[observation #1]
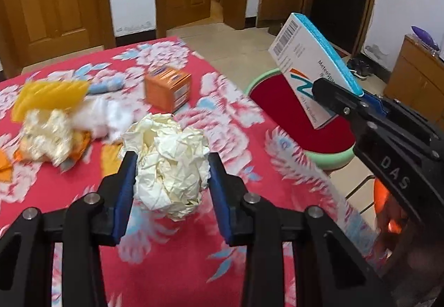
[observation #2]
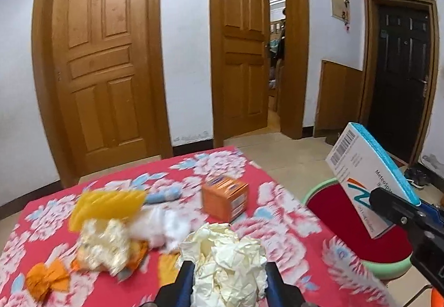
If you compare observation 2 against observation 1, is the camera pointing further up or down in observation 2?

up

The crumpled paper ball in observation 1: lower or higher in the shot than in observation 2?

higher

